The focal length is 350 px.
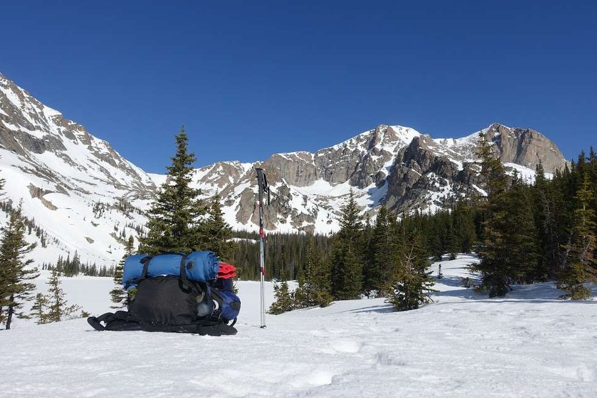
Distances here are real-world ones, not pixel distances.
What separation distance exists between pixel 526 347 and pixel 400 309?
23.9 feet

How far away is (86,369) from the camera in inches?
146

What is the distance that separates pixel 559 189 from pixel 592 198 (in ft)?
107

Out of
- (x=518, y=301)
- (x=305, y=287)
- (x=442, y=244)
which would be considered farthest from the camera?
(x=442, y=244)

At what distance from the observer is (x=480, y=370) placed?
3762mm

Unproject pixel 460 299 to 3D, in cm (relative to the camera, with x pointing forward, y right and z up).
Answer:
(1697, 766, -476)

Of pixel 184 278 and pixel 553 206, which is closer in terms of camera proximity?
pixel 184 278

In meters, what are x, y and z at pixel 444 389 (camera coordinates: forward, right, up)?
(3.11, 1.27, -1.66)

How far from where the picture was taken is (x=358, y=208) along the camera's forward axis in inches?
2036

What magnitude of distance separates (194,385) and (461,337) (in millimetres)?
5058

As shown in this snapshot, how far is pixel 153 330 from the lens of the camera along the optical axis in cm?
618

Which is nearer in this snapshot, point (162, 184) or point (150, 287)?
point (150, 287)

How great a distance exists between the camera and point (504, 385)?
3200mm

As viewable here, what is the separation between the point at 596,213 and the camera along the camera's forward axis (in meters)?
32.4

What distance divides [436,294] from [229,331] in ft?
70.1

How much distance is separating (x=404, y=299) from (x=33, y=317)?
200ft

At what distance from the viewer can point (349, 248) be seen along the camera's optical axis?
4189 centimetres

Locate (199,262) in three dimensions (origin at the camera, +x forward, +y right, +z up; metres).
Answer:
(6.04, -1.70, -1.09)

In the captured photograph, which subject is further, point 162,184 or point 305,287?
point 305,287

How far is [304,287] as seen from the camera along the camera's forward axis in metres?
33.4

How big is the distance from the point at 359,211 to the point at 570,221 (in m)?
26.6

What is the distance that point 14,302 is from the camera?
31.3 m

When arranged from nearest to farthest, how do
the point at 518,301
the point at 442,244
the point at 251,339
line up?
the point at 251,339 < the point at 518,301 < the point at 442,244
